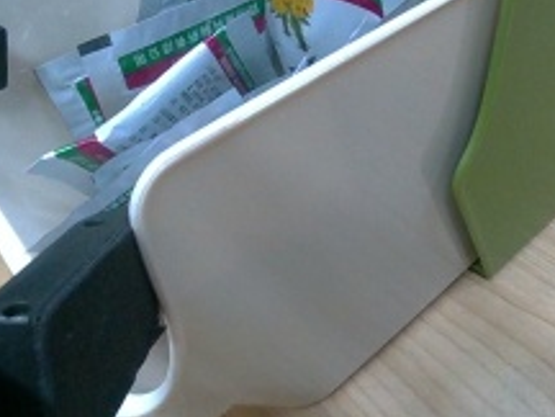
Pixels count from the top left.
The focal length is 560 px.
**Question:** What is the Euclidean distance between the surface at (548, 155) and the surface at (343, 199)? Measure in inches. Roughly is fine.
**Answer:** They're about 4 inches apart.

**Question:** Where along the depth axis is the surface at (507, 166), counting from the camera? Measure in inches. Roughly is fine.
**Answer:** Estimated at 6 inches.

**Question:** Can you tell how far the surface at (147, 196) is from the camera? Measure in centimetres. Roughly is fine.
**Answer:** 8 centimetres or so.

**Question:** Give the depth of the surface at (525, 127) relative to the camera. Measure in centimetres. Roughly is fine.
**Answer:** Approximately 15 centimetres.

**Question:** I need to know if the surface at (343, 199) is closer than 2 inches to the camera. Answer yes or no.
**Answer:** No.

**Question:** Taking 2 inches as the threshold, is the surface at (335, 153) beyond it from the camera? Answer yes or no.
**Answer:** Yes.

